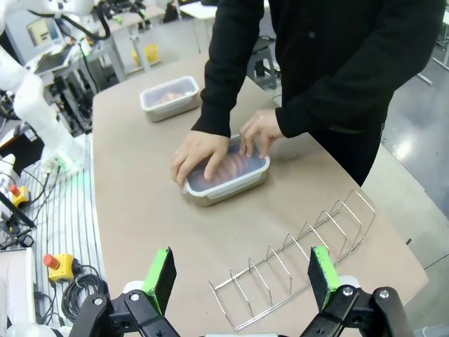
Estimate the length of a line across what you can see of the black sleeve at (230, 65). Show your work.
Real size: about 9.1 cm
Edge pixels: (208, 60), (246, 69)
Size in the image = sqrt((246 - 208)^2 + (69 - 60)^2) = 39 px
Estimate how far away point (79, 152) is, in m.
0.955
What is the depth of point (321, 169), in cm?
57.8
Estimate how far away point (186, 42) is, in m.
3.585
